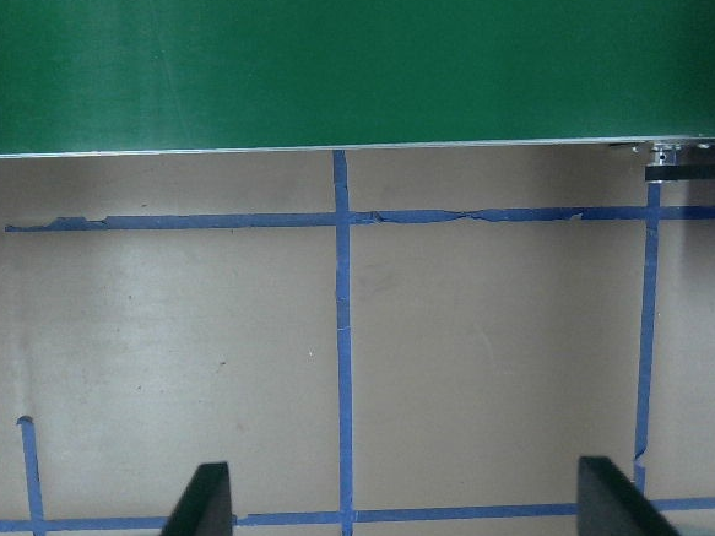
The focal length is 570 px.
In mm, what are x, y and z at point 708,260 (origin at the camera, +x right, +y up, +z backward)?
(274, 6, -444)

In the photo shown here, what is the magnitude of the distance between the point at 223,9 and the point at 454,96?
14.8 cm

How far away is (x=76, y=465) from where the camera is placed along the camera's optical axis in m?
0.46

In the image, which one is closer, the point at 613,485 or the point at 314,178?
the point at 613,485

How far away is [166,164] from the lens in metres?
0.42

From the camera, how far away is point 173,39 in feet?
1.12

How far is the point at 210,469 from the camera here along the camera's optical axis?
0.14 m

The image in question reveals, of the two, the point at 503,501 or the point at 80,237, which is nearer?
the point at 80,237

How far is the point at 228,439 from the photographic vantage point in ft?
1.50

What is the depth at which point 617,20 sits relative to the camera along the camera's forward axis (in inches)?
13.69

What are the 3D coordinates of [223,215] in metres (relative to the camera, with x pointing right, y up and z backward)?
(-0.100, 0.040, -0.428)

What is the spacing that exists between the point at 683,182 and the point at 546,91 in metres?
0.16

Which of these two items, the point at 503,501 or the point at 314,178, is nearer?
the point at 314,178

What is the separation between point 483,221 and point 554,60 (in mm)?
128

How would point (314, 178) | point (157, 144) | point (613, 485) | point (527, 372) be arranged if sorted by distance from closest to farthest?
point (613, 485) < point (157, 144) < point (314, 178) < point (527, 372)

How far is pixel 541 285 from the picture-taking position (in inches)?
17.47

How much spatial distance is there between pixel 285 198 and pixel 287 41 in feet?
0.39

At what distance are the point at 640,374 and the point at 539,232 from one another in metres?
0.14

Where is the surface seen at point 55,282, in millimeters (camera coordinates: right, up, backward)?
(-229, -11, -432)

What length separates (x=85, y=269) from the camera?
0.43 metres

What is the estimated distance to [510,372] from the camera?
0.45 m

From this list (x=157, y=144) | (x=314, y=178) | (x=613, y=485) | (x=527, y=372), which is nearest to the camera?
(x=613, y=485)

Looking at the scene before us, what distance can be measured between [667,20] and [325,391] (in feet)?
1.14
